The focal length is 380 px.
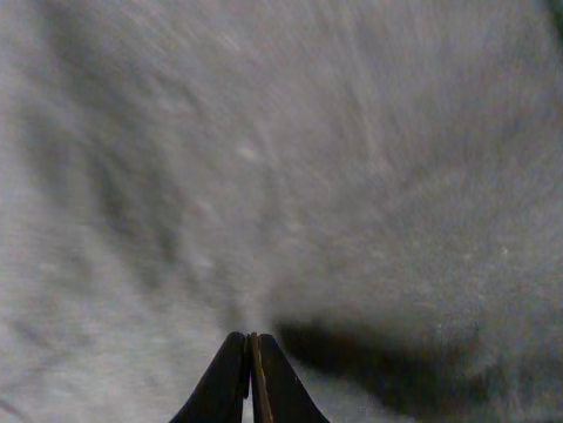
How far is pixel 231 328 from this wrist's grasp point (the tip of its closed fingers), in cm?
1.6

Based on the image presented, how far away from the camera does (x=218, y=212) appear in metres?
0.099

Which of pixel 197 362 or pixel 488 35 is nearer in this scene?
pixel 488 35

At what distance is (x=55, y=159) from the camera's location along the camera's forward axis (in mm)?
118

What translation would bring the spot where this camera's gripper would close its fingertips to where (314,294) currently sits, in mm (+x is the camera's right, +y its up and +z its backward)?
(16, 14, -1)

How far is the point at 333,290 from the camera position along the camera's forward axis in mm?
93

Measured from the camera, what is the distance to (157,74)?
95 millimetres

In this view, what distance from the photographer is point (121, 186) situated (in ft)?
0.361

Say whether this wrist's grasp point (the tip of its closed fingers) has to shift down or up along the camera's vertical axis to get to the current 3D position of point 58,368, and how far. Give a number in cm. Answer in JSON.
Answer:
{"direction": "down", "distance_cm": 3.2}

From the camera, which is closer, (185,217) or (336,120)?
(336,120)

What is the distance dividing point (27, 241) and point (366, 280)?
0.411ft

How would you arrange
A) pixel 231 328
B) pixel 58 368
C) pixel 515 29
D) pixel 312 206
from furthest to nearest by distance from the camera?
pixel 58 368, pixel 231 328, pixel 312 206, pixel 515 29

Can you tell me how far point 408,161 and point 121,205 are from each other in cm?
8.2

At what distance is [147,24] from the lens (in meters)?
0.092

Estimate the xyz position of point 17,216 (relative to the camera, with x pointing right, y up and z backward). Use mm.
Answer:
(-100, -2, -135)

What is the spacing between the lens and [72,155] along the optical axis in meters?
0.114

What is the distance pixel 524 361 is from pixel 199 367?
86 millimetres

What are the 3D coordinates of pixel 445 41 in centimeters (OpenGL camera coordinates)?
(2.9, 3.0, -7.0)

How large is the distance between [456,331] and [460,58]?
0.055m

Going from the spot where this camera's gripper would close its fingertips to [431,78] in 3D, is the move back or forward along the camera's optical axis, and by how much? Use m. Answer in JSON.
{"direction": "back", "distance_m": 0.022}

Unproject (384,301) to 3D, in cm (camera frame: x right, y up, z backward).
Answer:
(2.3, -2.0, -8.9)

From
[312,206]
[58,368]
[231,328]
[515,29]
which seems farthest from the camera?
[58,368]

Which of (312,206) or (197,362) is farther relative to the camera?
(197,362)

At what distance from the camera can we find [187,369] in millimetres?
122

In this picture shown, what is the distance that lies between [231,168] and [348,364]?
57 millimetres

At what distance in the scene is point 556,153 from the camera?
2.73 inches

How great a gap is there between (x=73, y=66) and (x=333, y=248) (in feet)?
0.292
